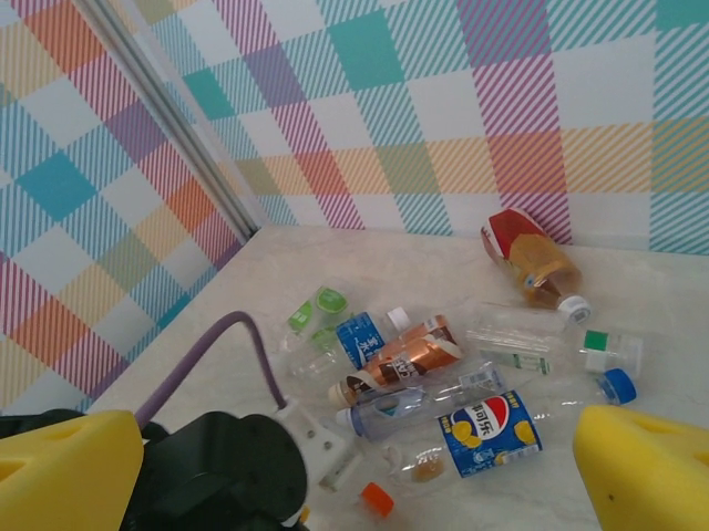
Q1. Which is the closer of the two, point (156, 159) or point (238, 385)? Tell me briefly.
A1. Point (238, 385) is closer.

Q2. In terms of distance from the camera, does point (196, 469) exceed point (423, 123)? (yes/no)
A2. no

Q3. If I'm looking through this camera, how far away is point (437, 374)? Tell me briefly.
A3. Maybe 472 millimeters.

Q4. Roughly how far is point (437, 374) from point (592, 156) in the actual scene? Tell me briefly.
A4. Somewhere around 305 millimeters.

